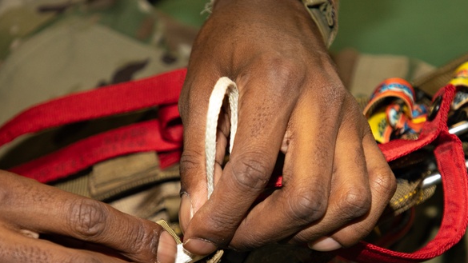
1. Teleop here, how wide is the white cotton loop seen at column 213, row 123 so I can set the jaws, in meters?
About 0.015 m
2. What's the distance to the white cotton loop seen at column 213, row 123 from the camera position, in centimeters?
About 44.5 cm
